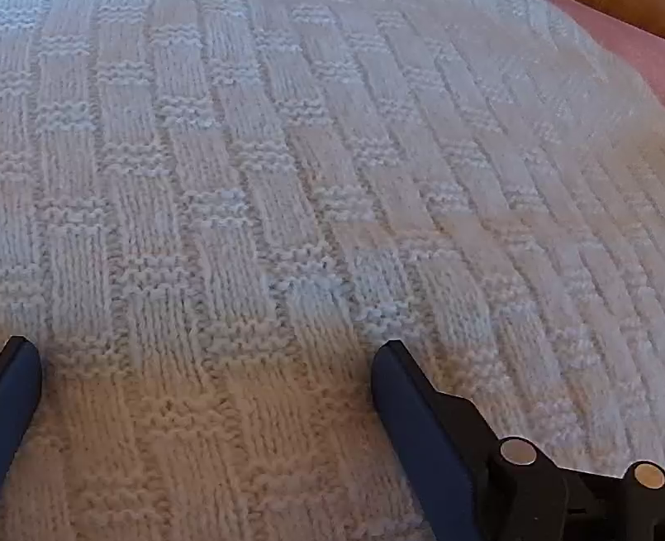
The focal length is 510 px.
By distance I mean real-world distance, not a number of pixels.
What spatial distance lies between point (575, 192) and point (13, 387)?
0.188m

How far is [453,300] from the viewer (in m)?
0.132

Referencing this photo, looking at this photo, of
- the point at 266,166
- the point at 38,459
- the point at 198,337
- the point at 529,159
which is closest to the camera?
the point at 38,459

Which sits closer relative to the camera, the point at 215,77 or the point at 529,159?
the point at 215,77

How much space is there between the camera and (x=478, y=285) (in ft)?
0.449

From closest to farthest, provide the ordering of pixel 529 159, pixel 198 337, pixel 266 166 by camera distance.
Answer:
1. pixel 198 337
2. pixel 266 166
3. pixel 529 159

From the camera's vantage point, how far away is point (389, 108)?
16.3 cm

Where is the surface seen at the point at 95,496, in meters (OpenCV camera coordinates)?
(-0.044, 0.046, 0.086)

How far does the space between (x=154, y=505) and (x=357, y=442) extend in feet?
0.148

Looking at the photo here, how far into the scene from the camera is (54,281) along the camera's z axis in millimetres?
102

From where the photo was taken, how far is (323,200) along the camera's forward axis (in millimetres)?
135

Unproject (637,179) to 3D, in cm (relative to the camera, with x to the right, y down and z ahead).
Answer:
(14.3, -3.6, 20.2)

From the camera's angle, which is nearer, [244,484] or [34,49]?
[244,484]

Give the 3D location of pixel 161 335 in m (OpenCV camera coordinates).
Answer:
(-0.036, 0.015, 0.106)

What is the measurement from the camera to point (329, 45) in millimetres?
170

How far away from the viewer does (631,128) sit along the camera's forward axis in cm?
22.3

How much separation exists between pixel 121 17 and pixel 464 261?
13.4cm

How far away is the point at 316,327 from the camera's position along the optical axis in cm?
11.8

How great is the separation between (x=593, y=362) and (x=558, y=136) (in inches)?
3.85

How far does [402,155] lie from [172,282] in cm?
8.1

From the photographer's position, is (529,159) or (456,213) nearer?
(456,213)

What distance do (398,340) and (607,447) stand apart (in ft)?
0.241

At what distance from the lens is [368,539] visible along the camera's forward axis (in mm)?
99
